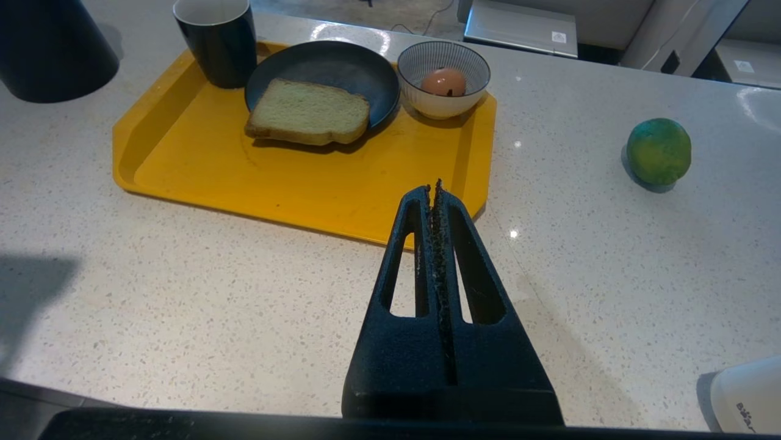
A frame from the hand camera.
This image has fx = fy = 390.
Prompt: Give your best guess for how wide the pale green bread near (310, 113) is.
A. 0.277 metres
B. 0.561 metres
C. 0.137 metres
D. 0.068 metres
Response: C.

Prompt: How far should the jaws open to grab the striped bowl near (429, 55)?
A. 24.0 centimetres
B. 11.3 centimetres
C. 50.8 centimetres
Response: B.

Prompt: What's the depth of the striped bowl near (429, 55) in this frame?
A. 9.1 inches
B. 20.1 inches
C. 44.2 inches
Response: B.

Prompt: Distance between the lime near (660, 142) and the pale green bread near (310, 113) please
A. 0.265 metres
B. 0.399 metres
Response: B.

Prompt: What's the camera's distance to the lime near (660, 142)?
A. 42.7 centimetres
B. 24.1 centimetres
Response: A.

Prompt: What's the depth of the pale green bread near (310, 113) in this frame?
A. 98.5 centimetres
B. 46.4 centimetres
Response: B.

